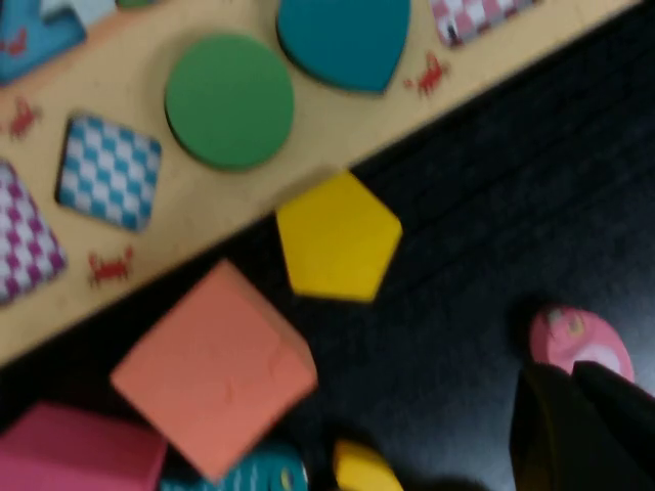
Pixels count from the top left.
Prompt: How far back from the lens is the board at (204, 221)? No need to be exact.
Response: About 7 inches

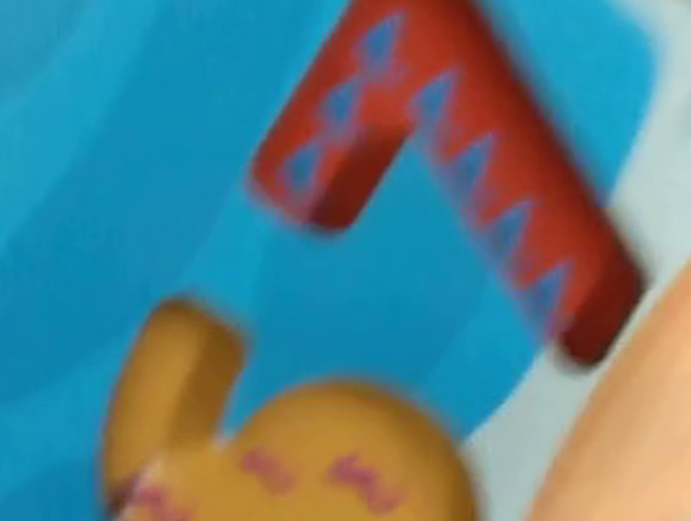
Prompt: How far back from the lens is the surface at (60, 286)? No need to be exact.
Response: About 6 inches

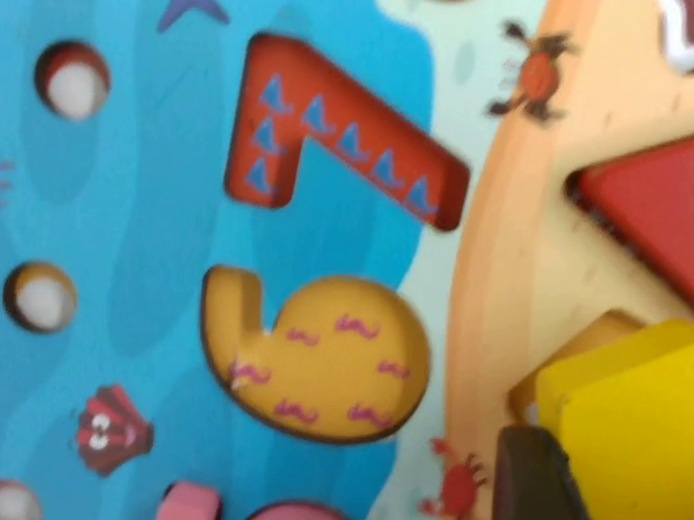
Prompt: How far back from the lens is the surface at (678, 286)? No need to be exact.
Response: About 5 inches

